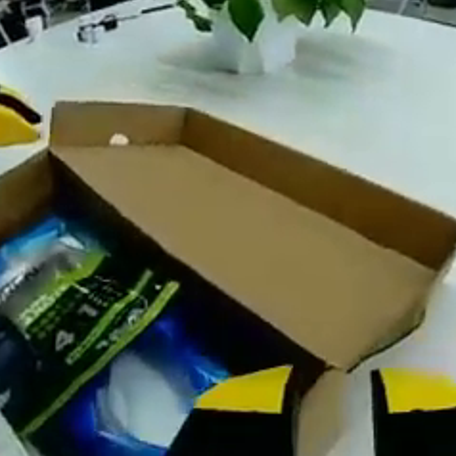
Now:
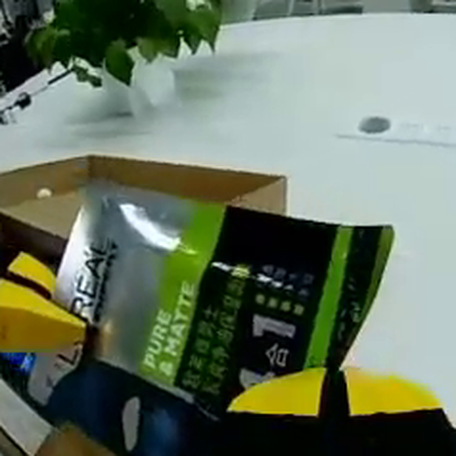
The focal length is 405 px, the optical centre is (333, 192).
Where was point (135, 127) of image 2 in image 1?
[237, 89]
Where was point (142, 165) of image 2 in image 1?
[260, 147]
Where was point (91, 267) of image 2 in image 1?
moved
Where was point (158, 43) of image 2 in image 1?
[292, 2]
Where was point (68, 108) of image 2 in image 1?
[162, 45]
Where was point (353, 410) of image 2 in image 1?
on the gripper
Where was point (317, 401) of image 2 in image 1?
on the gripper
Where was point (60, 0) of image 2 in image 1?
out of view
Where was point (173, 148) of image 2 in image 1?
[287, 130]
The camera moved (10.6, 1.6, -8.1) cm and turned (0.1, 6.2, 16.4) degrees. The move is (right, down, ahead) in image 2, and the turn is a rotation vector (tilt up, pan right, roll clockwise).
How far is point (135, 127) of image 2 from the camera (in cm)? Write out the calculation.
Match in image 1: (237, 89)
Lens distortion: too large to triangulate
Estimated depth ≈ 63.6 cm
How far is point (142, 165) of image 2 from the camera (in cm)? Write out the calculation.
Match in image 1: (260, 147)
Lens distortion: too large to triangulate
Estimated depth ≈ 41.7 cm
